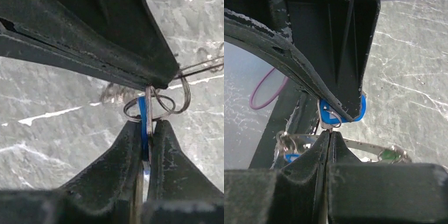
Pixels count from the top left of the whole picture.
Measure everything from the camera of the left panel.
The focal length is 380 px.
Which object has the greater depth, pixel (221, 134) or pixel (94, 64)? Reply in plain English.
In this photo, of pixel (221, 134) and pixel (94, 64), the more distant one is pixel (221, 134).

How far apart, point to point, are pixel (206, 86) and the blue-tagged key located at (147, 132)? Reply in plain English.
The actual distance between pixel (206, 86) and the blue-tagged key located at (147, 132) is close to 0.284 m.

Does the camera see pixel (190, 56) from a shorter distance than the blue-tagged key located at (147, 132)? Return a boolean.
False

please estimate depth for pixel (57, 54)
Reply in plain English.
The distance between the lens and pixel (57, 54) is 0.117 m.

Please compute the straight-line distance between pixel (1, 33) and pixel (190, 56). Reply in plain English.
A straight line from pixel (1, 33) to pixel (190, 56) would be 0.307 m long.

